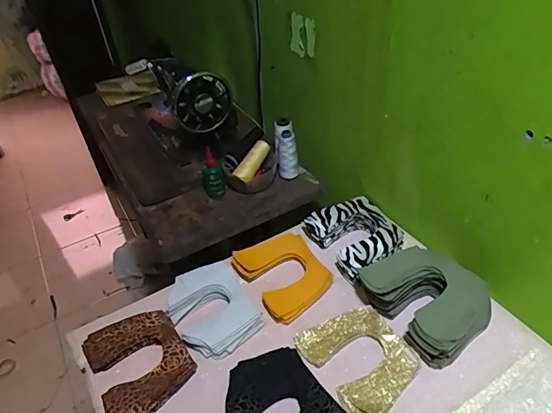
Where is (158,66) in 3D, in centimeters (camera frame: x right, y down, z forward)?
(-31.8, -37.7, 117.2)

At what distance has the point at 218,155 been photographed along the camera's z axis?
3.551 ft

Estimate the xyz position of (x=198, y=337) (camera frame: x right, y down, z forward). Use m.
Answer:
(-0.119, 0.202, 0.668)

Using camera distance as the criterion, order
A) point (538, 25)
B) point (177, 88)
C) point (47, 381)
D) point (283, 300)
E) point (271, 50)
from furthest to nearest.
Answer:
point (47, 381), point (271, 50), point (177, 88), point (283, 300), point (538, 25)

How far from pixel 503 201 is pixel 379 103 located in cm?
29.3

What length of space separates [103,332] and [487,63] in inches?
27.00

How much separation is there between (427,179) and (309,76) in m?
0.369

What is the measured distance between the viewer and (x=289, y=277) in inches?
30.62

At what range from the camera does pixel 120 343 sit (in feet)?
2.203

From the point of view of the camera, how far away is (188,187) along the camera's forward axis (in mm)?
996

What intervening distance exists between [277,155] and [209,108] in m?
0.191

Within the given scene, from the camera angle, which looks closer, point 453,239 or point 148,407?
point 148,407

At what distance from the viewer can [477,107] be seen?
2.045 feet

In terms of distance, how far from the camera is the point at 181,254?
2.892 feet

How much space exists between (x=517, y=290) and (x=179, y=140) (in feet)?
2.648

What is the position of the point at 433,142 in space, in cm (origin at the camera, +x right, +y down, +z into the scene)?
(26.7, -10.9, 73.8)

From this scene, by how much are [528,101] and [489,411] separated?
0.405 m

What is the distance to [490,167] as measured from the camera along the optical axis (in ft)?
2.079

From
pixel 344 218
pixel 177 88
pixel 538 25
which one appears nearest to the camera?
pixel 538 25

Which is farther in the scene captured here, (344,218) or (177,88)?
(177,88)

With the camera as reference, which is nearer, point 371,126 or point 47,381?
point 371,126

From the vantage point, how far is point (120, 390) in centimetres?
62.2

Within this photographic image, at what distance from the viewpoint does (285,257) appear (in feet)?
2.574
